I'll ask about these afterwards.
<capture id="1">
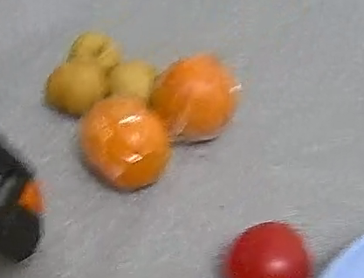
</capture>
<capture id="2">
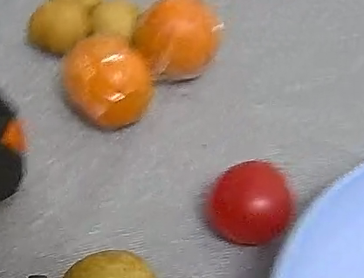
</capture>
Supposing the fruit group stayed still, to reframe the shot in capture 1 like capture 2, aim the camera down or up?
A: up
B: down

B

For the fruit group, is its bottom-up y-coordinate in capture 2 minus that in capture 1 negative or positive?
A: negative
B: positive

B

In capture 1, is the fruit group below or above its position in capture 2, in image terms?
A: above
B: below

B

